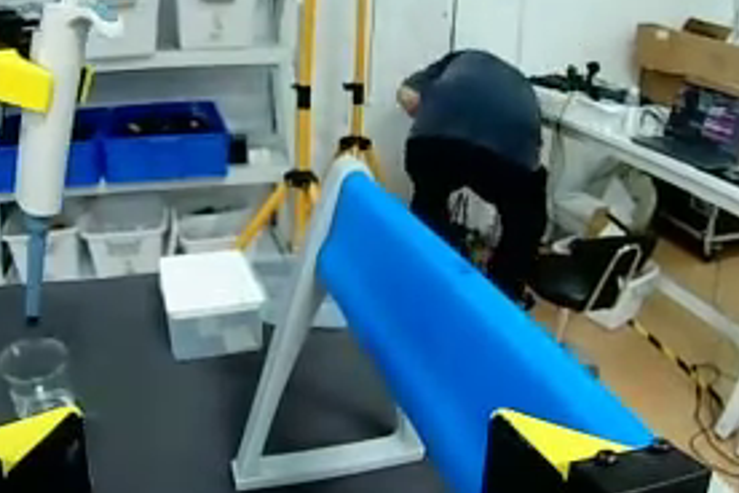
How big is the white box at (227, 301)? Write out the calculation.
Real span ≈ 10.5 cm
Edges: (166, 310), (264, 296)
Apparent span = √((264 - 166)² + (310 - 296)²) = 99 px
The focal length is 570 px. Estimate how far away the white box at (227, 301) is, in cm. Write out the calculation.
Depth = focal length · real span / apparent span = 570 · 10.5 / 99 = 60.5 cm
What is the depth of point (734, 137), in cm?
148.3
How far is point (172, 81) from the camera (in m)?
2.316
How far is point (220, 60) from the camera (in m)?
1.780
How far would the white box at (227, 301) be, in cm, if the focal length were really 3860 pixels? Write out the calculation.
Depth = focal length · real span / apparent span = 3860 · 10.5 / 99 = 409.4 cm
